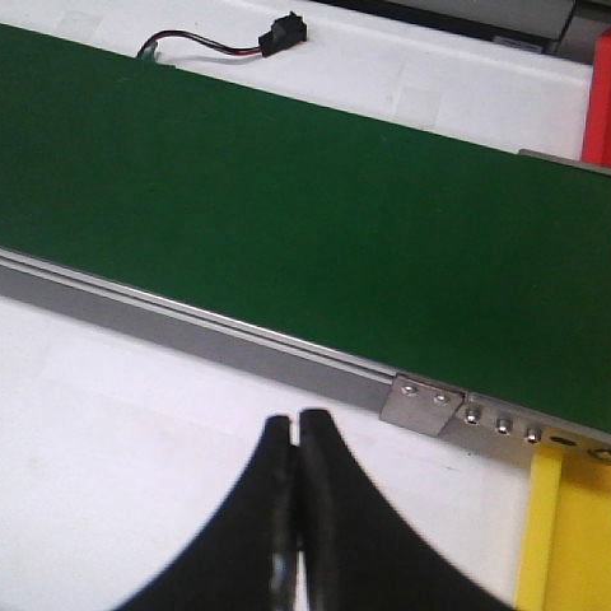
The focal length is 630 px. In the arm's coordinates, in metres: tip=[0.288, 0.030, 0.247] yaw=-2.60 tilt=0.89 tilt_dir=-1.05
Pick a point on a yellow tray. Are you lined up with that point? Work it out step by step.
Yellow tray: pixel (581, 563)
Spot straight below the gripper: (298, 574)
Gap right in the image ≈ 0.144 m
Gap up in the image ≈ 0.011 m
Image right, in the arm's axes = (cos(yaw), sin(yaw)) = (cos(-2.60), sin(-2.60)) = (-0.857, -0.516)
Image up, in the arm's axes = (-sin(yaw), cos(yaw)) = (0.516, -0.857)
Move = gap right × image right + gap up × image up = 0.144 × (-0.857, -0.516) + 0.011 × (0.516, -0.857) = (-0.118, -0.084) m
New position = tip + move = (0.288, 0.030) + (-0.118, -0.084) = (0.170, -0.054) m
Distance to move = √((-0.118)² + (-0.084)²) = 0.145 m
Lined up (within 0.02 m)? 0.145 ≥ 0.02, so no
